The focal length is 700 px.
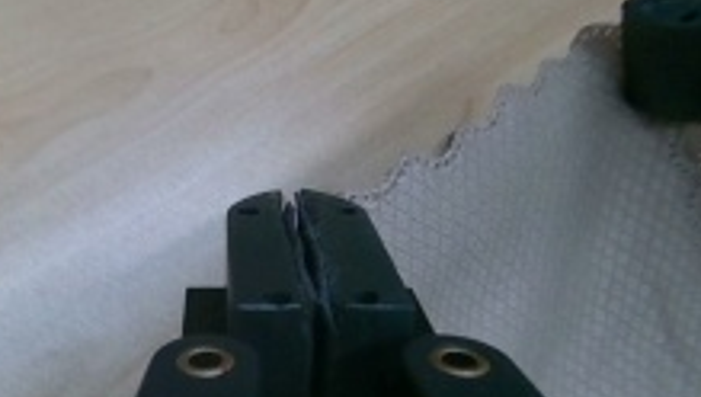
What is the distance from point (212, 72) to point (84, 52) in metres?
0.037

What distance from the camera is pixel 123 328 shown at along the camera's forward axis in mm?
154

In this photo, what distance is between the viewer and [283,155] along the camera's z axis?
196mm

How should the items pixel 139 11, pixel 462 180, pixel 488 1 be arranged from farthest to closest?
1. pixel 488 1
2. pixel 139 11
3. pixel 462 180

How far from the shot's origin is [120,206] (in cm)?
16.9

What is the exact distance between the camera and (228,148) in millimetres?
190

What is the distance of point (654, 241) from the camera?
169 millimetres

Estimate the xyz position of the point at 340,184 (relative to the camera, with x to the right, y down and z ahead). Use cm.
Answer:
(-0.3, -0.4, 19.9)

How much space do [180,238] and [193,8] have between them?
7.9 centimetres

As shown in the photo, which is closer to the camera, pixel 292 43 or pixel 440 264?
pixel 440 264

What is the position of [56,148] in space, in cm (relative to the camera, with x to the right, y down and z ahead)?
(-7.6, -1.3, 17.0)

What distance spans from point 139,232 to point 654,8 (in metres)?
0.124

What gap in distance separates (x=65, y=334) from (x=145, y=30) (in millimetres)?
96

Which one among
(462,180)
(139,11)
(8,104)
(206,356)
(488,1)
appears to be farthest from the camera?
(488,1)

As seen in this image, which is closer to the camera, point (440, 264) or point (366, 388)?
point (366, 388)

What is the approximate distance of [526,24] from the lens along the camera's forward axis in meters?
0.266

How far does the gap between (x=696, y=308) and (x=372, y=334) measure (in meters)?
0.122

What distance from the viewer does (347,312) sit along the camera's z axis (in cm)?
7.7

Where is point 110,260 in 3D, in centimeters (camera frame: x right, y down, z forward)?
(-5.8, 1.5, 16.1)

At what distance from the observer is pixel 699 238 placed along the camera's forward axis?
17.3cm

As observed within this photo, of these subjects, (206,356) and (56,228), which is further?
(56,228)

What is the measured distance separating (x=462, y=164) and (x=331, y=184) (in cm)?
5.7

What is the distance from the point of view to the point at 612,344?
0.165 meters
